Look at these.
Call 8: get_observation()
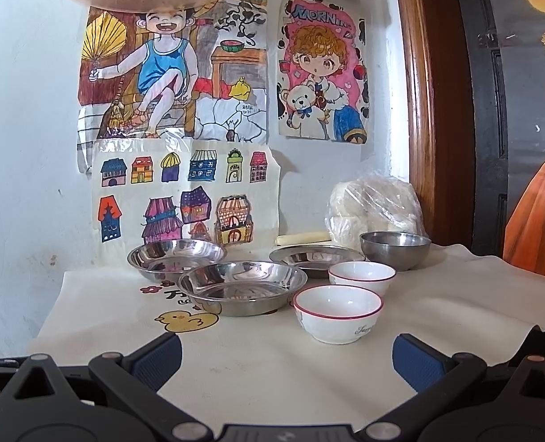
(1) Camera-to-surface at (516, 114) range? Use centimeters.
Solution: 68.9 cm.
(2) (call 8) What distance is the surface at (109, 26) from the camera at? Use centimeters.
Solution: 48.7 cm.
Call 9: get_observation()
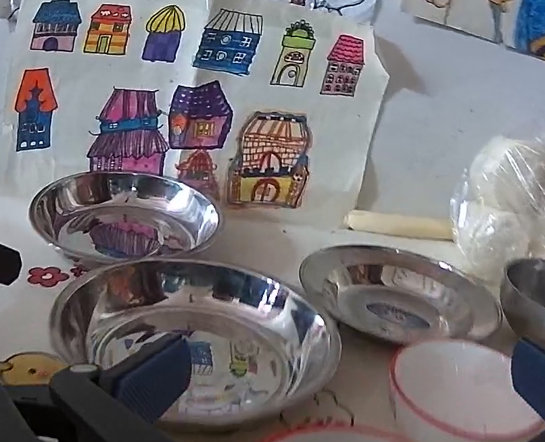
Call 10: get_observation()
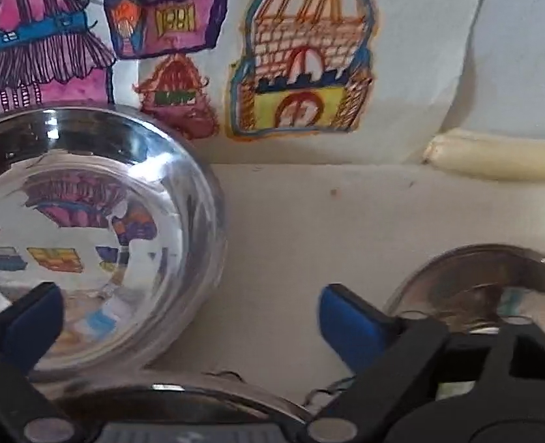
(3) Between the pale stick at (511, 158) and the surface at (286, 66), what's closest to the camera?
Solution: The surface at (286, 66).
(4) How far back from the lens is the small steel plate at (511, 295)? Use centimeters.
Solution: 22.4 cm.
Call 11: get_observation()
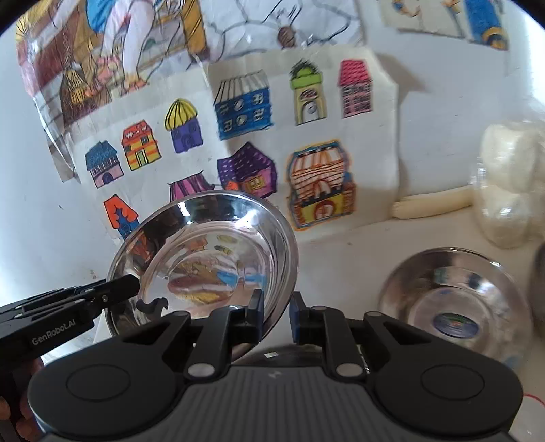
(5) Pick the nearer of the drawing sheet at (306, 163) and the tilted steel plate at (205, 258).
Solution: The tilted steel plate.
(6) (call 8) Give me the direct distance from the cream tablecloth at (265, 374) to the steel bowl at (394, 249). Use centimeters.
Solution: 32.1 cm.
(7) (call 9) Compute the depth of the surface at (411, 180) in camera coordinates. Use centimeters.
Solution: 53.8 cm.
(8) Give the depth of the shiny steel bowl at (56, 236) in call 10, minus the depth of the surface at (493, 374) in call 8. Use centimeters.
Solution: 12.6 cm.
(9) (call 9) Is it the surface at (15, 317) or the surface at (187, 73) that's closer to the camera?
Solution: The surface at (15, 317).
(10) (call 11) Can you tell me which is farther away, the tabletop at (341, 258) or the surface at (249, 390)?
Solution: The tabletop at (341, 258).
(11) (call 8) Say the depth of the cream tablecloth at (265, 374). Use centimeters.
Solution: 24.5 cm.
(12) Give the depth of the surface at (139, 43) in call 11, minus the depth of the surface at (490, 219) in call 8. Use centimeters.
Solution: -63.3 cm.
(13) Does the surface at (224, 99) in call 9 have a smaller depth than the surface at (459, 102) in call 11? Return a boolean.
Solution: False
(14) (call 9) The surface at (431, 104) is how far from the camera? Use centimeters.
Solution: 51.1 cm.
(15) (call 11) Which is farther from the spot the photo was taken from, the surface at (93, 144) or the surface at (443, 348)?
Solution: The surface at (93, 144).
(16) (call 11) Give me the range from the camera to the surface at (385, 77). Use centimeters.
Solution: 20.8 cm.
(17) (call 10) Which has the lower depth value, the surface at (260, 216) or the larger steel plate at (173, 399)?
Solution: The larger steel plate at (173, 399).
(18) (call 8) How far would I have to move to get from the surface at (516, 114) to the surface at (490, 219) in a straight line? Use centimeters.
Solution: 31.5 cm.
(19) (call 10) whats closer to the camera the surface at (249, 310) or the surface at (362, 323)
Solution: The surface at (362, 323).
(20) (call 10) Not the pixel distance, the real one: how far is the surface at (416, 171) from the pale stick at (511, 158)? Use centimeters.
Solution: 7.2 cm.
